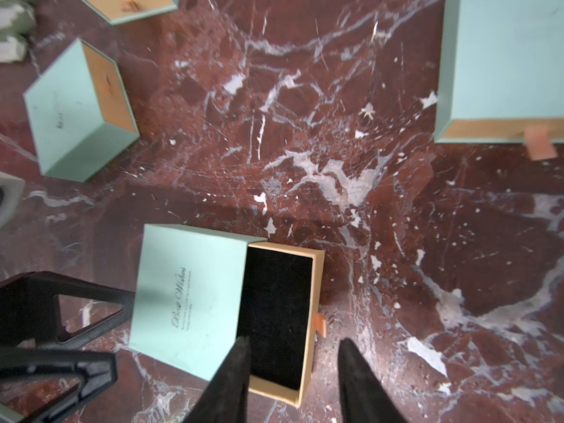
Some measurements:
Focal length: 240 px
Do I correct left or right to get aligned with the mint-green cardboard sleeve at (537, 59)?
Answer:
Right.
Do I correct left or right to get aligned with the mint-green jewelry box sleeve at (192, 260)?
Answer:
Left.
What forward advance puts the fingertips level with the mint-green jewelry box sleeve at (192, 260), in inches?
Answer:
2.9 inches.
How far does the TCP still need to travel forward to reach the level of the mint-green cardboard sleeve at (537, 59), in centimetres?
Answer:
7.5 centimetres.
